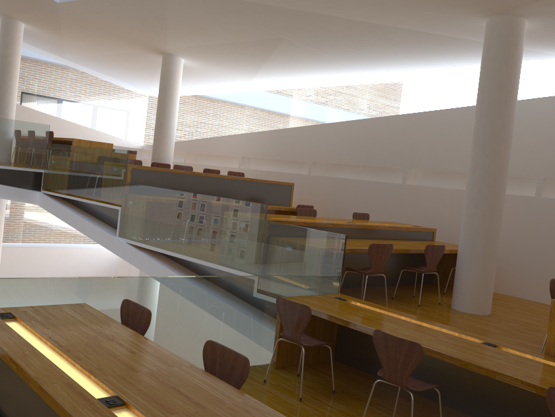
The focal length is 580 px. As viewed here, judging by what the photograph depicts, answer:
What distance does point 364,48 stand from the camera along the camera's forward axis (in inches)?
344

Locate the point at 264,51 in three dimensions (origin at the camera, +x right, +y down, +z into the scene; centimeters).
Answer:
(-22, -266, 985)

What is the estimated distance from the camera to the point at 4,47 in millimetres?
11748

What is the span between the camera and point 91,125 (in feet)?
49.9

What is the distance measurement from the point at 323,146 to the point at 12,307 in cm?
780

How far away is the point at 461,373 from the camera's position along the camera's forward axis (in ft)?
14.6

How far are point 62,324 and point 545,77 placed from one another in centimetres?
709

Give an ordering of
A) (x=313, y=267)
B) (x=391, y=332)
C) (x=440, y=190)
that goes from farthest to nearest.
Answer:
(x=440, y=190)
(x=313, y=267)
(x=391, y=332)

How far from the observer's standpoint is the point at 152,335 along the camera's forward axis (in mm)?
4363

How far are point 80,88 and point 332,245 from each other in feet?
37.5

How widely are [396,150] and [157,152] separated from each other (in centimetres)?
484

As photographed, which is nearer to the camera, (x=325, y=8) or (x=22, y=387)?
(x=22, y=387)

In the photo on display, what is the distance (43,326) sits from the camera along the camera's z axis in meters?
3.33

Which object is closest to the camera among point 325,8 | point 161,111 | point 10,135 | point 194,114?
point 325,8

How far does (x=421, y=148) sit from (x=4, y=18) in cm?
867

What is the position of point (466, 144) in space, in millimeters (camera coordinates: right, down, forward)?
(2800, -953, 8641)

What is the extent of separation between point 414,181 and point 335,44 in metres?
2.57

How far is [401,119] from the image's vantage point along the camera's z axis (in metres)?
9.54

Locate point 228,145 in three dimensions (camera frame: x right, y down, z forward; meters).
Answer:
(-1.10, -1.41, 13.07)

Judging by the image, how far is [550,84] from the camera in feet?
25.8

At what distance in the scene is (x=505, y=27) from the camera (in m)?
6.27

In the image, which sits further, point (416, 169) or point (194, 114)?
point (194, 114)

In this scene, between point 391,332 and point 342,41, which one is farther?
point 342,41
